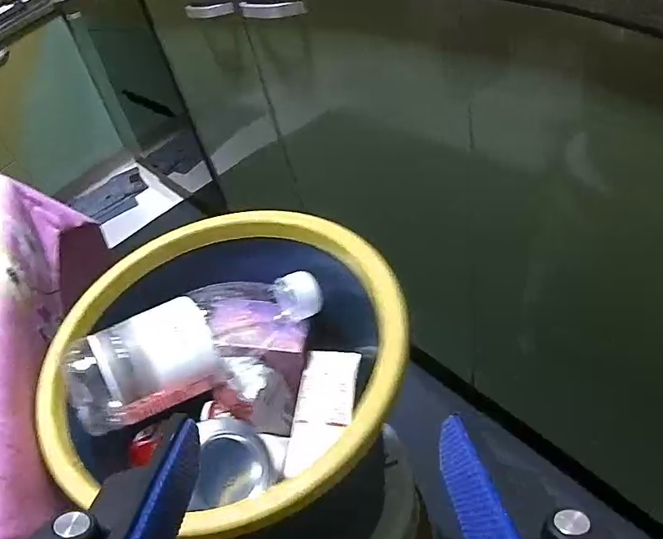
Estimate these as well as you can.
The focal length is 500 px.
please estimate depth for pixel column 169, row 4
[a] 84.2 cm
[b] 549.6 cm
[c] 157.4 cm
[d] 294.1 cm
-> a
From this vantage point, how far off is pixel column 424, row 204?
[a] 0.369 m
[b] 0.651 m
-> b
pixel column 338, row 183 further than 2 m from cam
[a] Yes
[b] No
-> b
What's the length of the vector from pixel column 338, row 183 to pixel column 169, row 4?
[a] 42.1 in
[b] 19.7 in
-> b
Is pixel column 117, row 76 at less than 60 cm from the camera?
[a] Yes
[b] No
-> b
